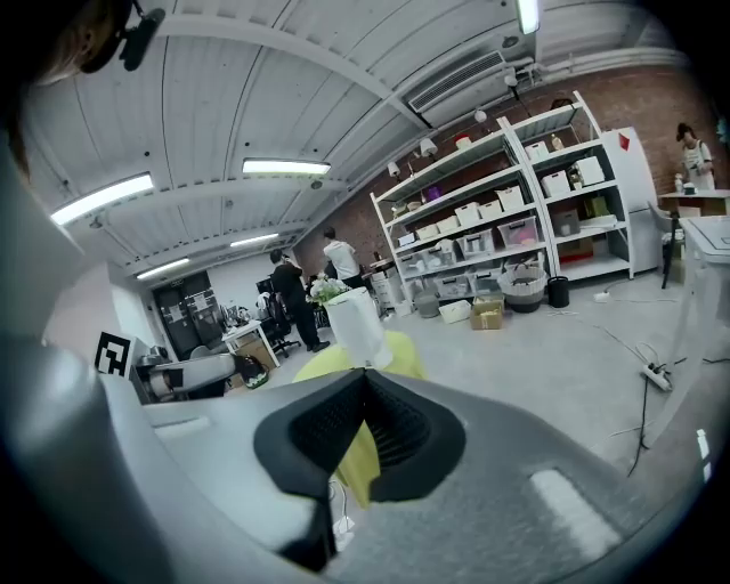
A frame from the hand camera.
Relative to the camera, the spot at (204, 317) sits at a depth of 3.73 m.
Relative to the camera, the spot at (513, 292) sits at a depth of 1.29 m.
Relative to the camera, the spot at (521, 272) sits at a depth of 1.35 m.
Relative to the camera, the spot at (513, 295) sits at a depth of 1.31 m.
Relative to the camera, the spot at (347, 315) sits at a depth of 0.47 m.
